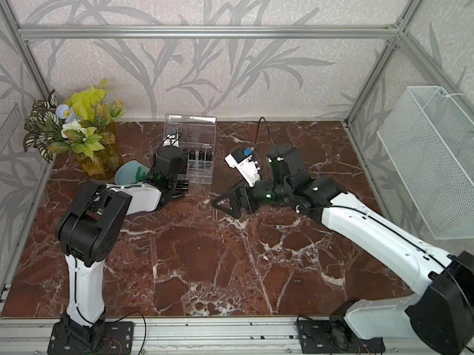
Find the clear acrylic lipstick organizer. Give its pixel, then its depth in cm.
(198, 139), 117.2 cm
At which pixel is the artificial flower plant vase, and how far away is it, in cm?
(82, 124), 90.5 cm
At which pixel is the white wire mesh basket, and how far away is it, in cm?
(464, 191), 61.8 cm
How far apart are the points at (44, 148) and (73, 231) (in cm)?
40.1
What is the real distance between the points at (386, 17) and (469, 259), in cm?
79.3
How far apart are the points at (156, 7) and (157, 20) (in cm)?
4.1
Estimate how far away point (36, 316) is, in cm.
78.9
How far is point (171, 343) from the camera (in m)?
0.748
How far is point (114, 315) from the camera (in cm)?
78.8
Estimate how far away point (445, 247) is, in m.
0.824
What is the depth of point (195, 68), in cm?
110.0
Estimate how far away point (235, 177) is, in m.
1.060
